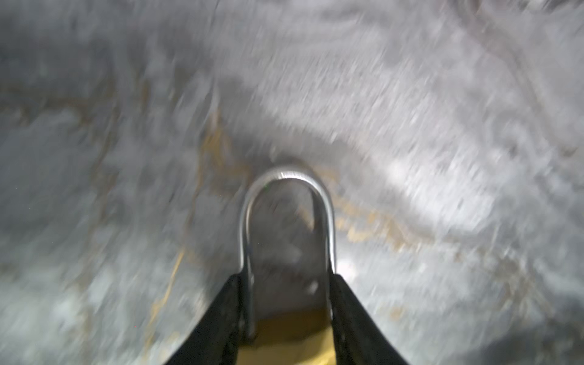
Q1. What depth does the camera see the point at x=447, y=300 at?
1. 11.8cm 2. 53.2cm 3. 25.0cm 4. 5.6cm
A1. 1

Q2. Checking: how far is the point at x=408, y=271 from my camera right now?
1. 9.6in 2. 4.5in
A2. 2

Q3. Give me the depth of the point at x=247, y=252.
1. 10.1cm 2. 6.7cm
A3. 1

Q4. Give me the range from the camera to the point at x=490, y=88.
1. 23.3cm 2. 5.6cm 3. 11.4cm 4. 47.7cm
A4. 3

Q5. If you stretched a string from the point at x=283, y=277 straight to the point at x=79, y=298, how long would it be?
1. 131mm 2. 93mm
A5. 2

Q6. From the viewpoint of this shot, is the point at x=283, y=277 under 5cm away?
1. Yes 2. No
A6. 2

